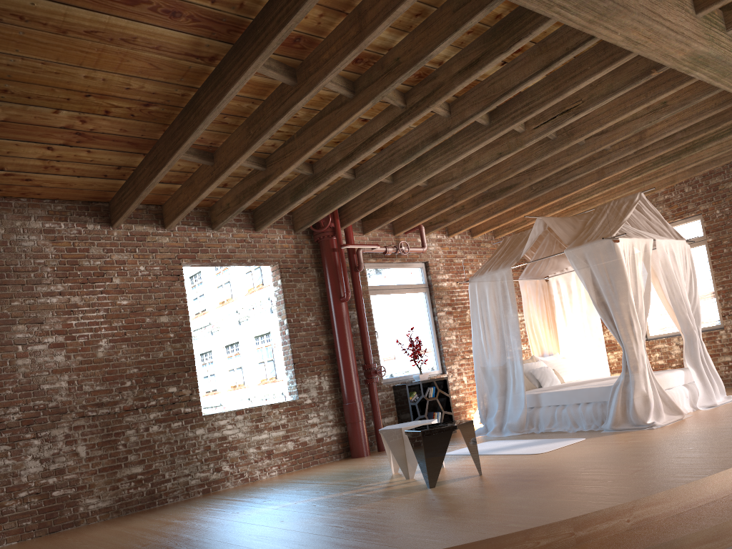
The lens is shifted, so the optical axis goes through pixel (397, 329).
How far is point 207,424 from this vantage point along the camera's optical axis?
287 inches

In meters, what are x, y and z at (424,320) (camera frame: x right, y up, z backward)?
(0.42, 0.13, -9.88)

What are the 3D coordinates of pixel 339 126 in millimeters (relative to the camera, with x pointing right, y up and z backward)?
(-520, 1807, -5616)

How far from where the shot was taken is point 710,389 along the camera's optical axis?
7.60 m

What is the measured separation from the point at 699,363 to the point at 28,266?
766cm

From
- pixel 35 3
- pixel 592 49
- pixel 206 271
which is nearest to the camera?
pixel 35 3

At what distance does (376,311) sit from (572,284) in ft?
9.77

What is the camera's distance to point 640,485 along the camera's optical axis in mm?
4200

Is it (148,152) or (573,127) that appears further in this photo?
(573,127)

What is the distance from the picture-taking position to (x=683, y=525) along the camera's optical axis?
374cm

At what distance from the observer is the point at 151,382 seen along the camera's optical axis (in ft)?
22.8

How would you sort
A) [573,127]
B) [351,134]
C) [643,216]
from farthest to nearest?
[643,216], [573,127], [351,134]

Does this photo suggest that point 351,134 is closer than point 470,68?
No

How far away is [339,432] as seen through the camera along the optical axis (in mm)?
8440

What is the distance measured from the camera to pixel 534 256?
9.05m

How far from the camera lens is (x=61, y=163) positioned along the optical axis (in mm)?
5847

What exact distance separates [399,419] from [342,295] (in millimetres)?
2025

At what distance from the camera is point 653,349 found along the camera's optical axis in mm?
10365

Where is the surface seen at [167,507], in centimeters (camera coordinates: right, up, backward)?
(-242, -188, -666)

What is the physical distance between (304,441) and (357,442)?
69cm

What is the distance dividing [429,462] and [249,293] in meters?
26.9

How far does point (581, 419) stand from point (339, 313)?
3.34 metres

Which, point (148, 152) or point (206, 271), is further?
point (206, 271)
